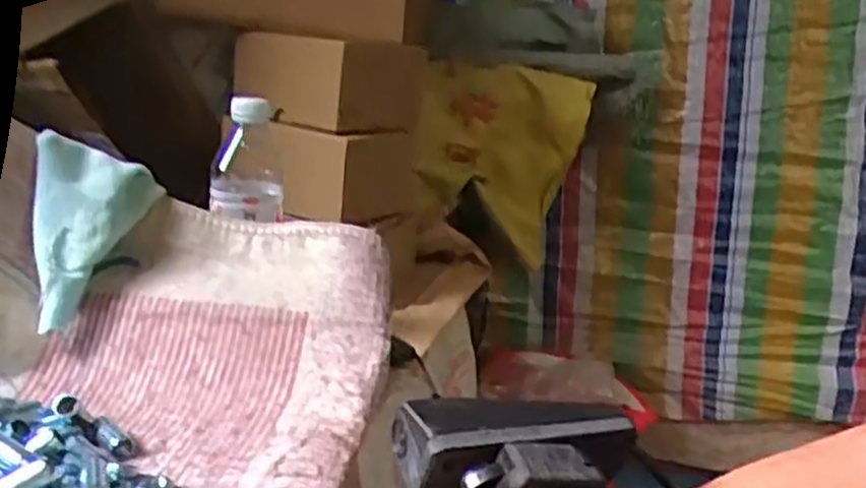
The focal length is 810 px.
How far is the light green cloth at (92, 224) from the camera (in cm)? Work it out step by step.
Endpoints: (52, 130), (42, 334)
Physical size ≈ 14.0 cm
Size in pixels = √((52 - 42)² + (334 - 130)²) = 204 px
Depth = focal length × physical size / size in pixels = 810 × 14.0 / 204 = 55.6 cm
